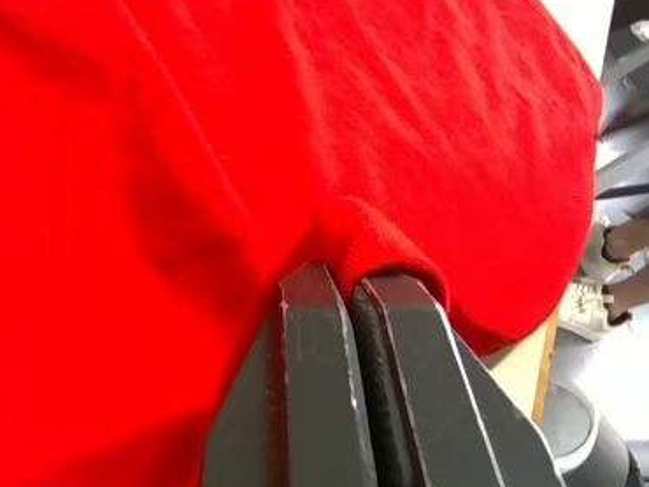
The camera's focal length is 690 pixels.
1. When you look at this picture and think about how far things are from the camera, which would you say is nearer, point (107, 18) or point (563, 272)?
Point (107, 18).
2. When you look at this picture and think about how far things are from the camera, which would you say is nearer, point (72, 447) or point (58, 83)?
Point (72, 447).
3. When you look at this picture and think about how far things are from the camera, which would you say is nearer, point (39, 76) or point (544, 328)?
Point (39, 76).
4. Any idea how far point (563, 272) is from point (107, 18)?
193mm.
5. What's the spatial distance between point (72, 447) and point (39, 76)?
88mm.
6. Checking: how far is point (85, 403) from my camera right now?
137mm.
7. Now find how far point (58, 83) is from point (544, 328).
188mm.
